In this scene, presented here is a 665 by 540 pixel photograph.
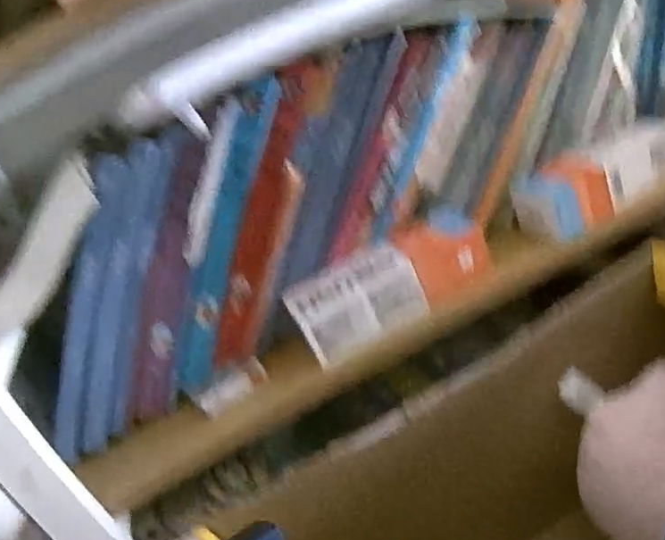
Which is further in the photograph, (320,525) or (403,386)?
(403,386)

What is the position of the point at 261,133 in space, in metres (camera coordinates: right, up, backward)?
(-0.052, 0.096, -0.464)

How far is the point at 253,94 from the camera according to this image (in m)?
0.455

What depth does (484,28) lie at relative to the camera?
1.597 ft

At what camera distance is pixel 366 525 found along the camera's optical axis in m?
0.268

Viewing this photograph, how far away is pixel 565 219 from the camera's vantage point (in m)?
0.471

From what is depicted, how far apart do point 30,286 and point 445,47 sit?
1.086ft

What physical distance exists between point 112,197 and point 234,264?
10.3cm

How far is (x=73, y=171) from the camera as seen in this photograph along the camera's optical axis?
1.310ft

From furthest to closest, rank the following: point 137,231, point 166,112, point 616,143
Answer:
point 616,143, point 137,231, point 166,112

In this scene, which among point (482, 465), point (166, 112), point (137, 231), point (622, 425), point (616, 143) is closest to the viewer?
point (622, 425)

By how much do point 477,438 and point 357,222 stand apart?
0.253 m

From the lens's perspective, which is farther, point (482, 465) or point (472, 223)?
point (472, 223)

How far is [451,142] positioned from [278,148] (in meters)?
0.136

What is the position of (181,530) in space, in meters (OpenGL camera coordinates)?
(-0.122, -0.192, -0.474)

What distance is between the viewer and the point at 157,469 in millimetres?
451

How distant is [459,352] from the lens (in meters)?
0.589

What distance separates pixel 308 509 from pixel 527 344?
11.5 centimetres

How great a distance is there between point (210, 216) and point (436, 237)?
0.162m

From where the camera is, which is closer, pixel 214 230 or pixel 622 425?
pixel 622 425

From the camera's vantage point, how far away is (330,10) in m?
0.346

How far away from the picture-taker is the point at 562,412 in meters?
0.283

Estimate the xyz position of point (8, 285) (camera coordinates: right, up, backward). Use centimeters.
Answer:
(-21.2, -0.3, -39.7)
